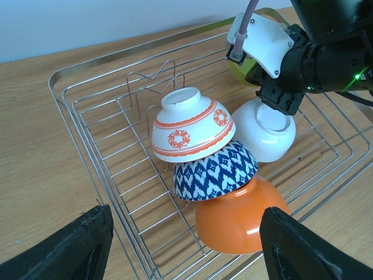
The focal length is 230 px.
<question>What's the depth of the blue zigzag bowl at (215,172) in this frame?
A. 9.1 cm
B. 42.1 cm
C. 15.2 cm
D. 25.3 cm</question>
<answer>D.</answer>
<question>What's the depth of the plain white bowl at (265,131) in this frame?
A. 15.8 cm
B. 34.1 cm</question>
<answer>B.</answer>
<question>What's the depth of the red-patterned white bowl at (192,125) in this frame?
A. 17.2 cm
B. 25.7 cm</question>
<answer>B.</answer>
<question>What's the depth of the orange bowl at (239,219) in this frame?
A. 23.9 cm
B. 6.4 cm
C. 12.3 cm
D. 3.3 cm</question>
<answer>A.</answer>
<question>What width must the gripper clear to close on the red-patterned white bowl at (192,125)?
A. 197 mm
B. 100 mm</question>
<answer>B.</answer>
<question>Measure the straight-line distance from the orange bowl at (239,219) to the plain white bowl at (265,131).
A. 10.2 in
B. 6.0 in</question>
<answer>B.</answer>
